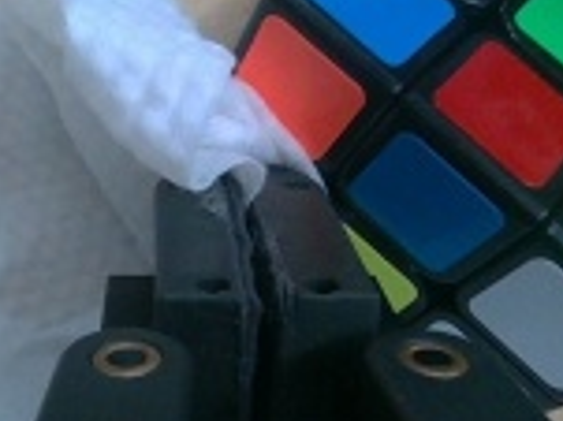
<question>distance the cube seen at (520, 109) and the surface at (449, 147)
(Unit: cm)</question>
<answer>around 1.0 cm</answer>
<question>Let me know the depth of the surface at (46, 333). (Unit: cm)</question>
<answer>around 10.9 cm</answer>
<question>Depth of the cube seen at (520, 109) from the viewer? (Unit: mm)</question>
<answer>around 92 mm</answer>
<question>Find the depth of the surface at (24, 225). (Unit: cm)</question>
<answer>around 11.9 cm</answer>
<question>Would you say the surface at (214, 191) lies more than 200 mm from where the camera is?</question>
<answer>nope</answer>
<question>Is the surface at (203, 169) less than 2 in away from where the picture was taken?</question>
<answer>nope</answer>
